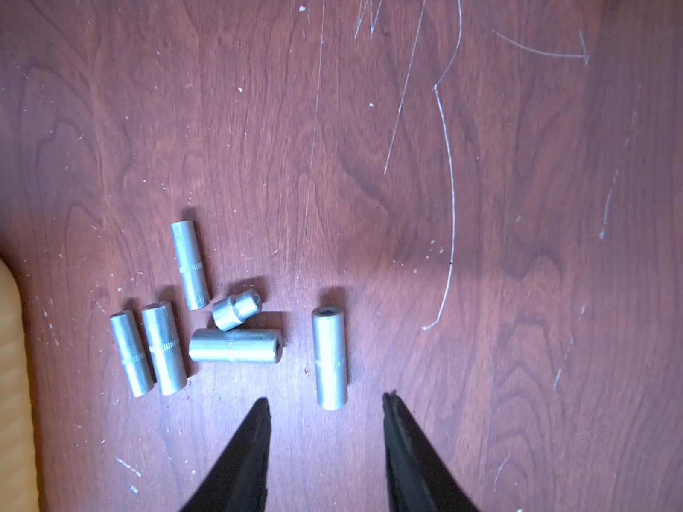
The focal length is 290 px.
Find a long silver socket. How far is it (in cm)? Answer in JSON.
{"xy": [158, 313], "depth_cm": 15.6}
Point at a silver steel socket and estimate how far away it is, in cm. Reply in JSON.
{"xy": [124, 324], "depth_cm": 16.2}
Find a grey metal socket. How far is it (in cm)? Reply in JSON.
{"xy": [243, 345], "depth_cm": 14.8}
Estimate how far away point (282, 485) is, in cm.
17.3
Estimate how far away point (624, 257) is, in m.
0.133
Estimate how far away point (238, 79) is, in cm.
14.6
